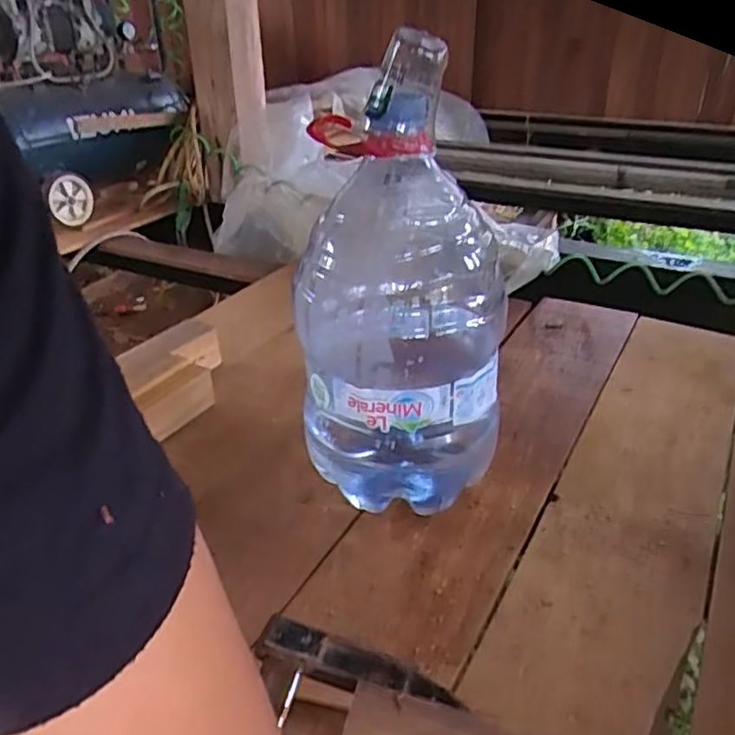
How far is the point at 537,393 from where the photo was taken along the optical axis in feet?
3.396

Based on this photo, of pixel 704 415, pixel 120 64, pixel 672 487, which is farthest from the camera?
pixel 120 64

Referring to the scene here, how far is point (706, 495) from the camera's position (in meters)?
0.791

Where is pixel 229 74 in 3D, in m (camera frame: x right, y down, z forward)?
(-0.386, -0.819, 1.809)

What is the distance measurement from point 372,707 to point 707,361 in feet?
3.181

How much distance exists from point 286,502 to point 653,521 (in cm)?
45.7

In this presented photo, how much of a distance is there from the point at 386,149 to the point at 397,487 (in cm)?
37.9

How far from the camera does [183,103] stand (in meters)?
1.959

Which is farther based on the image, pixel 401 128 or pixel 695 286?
pixel 695 286

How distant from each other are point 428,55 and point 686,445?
0.601 m

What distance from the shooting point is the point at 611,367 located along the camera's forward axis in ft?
3.512

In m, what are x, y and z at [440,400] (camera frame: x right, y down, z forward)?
(0.079, 0.036, 0.696)

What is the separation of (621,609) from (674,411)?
14.97 inches

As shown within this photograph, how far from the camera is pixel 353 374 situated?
2.332 feet

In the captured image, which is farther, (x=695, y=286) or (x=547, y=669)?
(x=695, y=286)

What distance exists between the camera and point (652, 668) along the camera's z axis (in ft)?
2.030

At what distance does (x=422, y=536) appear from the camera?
774 millimetres

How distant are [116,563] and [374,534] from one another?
26.01 inches

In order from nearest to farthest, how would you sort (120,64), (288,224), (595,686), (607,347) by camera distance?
(595,686) < (607,347) < (288,224) < (120,64)

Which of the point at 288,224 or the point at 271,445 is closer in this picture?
the point at 271,445

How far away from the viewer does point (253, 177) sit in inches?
67.87

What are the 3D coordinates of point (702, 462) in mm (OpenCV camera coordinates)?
(431, 122, 834)

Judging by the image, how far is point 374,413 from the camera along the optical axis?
27.42 inches
